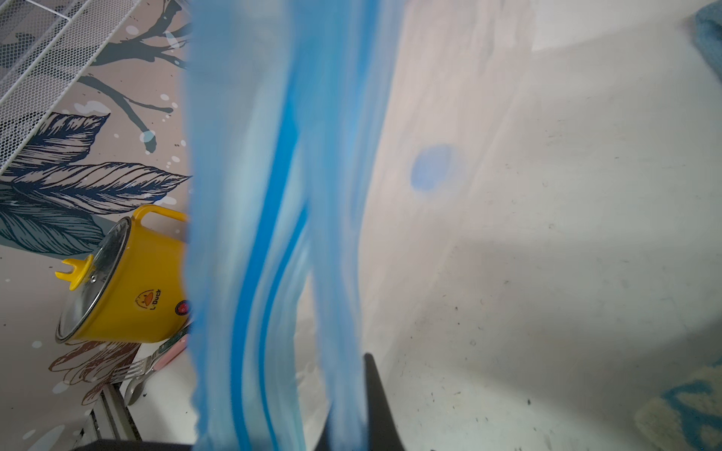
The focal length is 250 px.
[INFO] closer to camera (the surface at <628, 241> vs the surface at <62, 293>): the surface at <628, 241>
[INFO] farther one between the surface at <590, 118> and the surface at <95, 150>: the surface at <95, 150>
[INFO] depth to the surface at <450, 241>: 22.2 centimetres
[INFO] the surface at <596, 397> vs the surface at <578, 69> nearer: the surface at <596, 397>
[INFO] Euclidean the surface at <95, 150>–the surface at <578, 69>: 72.1 centimetres
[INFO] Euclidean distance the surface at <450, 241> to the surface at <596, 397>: 12.3 centimetres
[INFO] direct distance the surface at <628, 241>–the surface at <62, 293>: 66.1 centimetres
